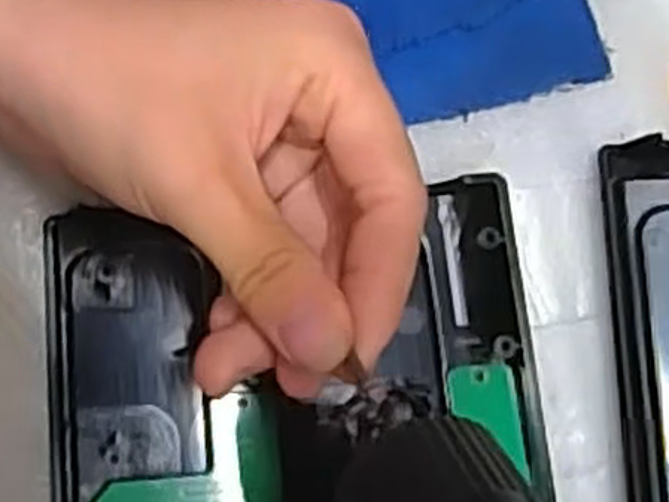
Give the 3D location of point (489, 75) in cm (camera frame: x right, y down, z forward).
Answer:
(4.8, -5.5, 32.2)

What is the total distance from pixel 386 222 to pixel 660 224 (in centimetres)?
10.4

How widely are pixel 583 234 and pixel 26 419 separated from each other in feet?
0.58

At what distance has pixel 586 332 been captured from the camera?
1.061ft

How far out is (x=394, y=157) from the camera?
0.23 m

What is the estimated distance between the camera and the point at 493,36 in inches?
12.62

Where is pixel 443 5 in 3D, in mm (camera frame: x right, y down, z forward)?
(34, -78, 320)

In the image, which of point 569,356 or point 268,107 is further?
point 569,356

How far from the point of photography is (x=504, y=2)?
12.55 inches

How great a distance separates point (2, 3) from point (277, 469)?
152 mm

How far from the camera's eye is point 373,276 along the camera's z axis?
0.23 meters

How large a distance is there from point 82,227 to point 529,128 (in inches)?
5.60

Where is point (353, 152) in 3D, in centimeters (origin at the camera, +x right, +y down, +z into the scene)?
(0.4, -2.3, 23.3)

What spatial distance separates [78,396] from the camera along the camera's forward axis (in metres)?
0.30

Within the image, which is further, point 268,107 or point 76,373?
point 76,373

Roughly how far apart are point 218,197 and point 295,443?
0.336ft

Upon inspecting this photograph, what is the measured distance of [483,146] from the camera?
0.32m

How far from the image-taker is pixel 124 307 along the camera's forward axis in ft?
0.98

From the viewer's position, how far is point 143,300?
30.1 cm

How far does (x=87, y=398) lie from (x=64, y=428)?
1.0 centimetres
